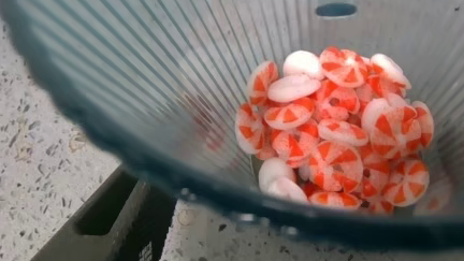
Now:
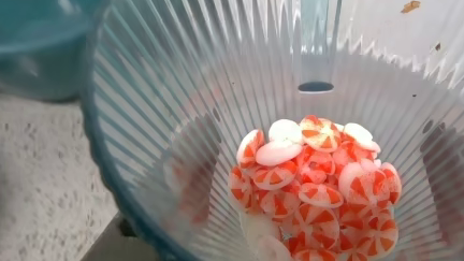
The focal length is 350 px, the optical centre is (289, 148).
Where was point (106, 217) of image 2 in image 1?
[43, 100]
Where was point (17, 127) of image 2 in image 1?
out of view
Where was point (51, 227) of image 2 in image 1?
out of view
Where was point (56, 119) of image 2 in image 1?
out of view
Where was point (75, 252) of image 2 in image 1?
[6, 148]
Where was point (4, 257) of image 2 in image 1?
out of view
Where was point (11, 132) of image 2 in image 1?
out of view
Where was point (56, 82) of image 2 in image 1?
out of view
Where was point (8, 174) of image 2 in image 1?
out of view
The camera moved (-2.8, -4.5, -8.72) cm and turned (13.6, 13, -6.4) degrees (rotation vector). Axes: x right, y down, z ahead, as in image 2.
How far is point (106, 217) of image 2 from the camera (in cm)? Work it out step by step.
Same point in image 1: (43, 100)
Lens distortion: small
Corrected for the turn = (43, 100) rotated by (-13.6, -13, 6.4) degrees = (-91, 145)
Parallax in x = -91 - 106 = -197 px
Pixels from centre = -91 - 289 = -380 px
Depth = (focal length × move right - pixels from centre × move ahead) / parallax = (350 × (-2.8) - (-380) × (-8.72)) / (-197) = (-980 - 3313.6) / (-197) = -4293.6 / (-197) = 21.8 cm
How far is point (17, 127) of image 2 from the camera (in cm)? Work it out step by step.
Same point in image 1: out of view, so can't triangulate
Depth by eye ≈ 23.8 cm
